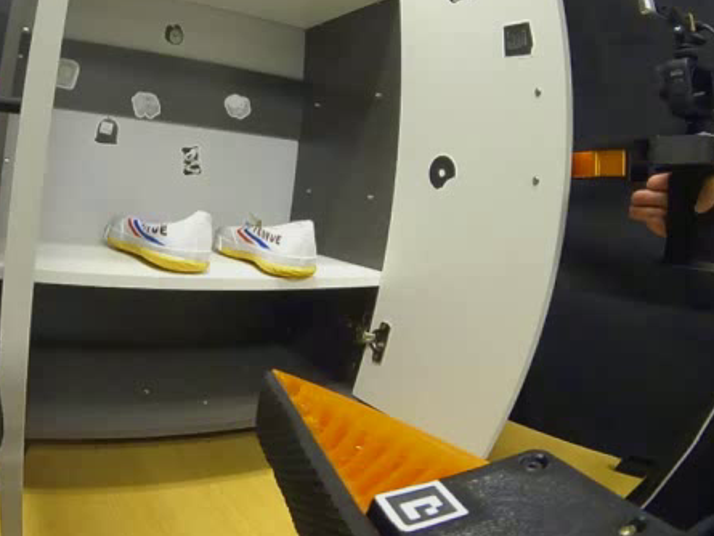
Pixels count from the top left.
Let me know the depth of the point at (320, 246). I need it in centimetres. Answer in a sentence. The point at (320, 246) sits 80.1 cm from the camera.
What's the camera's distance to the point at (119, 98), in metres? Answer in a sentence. The camera sees the point at (119, 98) at a depth of 0.639 m.
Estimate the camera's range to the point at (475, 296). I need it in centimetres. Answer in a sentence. The distance between the lens and the point at (475, 296) is 55.2 cm.
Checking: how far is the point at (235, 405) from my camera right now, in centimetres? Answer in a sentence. Seen from the camera, the point at (235, 405) lies at a depth of 61.9 cm.
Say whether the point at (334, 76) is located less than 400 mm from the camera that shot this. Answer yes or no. no
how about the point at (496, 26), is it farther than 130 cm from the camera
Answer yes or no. no
